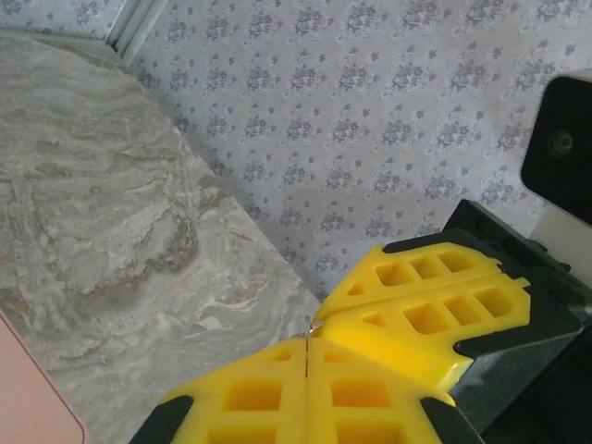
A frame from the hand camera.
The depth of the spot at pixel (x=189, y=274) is 51.6 centimeters.
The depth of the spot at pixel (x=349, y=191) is 66.3 centimeters.
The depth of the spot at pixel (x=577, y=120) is 9.7 centimeters.
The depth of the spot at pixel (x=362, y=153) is 63.2 centimeters.
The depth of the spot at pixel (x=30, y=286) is 36.6 centimeters.
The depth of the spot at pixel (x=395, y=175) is 62.4 centimeters.
